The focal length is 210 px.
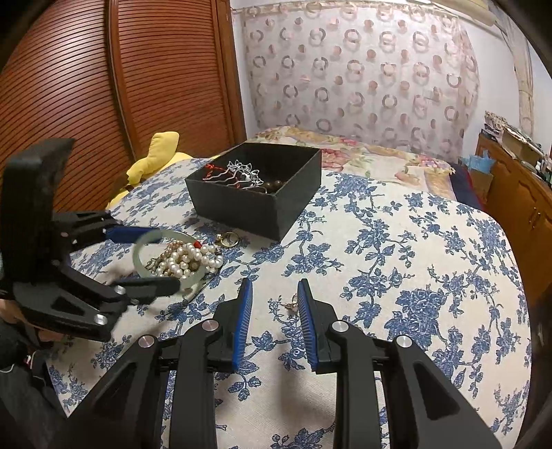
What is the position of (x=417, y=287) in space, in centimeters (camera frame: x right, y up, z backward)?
(13.0, -5.0, -15.8)

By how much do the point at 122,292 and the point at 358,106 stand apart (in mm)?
2141

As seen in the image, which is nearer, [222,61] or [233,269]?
[233,269]

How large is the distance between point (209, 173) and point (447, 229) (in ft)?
1.046

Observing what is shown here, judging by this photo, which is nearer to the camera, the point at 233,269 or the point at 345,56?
the point at 233,269

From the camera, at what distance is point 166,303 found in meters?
0.175

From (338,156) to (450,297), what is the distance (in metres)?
1.091

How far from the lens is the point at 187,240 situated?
8.16 inches

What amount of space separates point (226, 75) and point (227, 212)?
1.320 metres

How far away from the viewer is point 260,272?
19.5cm

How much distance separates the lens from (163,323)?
6.24 inches

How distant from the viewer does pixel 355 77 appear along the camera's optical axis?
145.4 cm

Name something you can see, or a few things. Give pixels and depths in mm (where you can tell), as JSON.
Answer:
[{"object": "small gold earring", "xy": [291, 304], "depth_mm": 167}, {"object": "wooden sliding door", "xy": [104, 86]}, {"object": "silver hairpiece", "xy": [241, 174], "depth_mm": 298}]

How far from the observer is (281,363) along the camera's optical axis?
0.130m

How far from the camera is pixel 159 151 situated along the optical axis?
61.2cm

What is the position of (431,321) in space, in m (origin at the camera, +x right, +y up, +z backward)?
(0.131, -0.074, -0.131)

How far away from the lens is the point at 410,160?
102.7 cm

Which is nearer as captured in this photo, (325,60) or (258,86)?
(325,60)
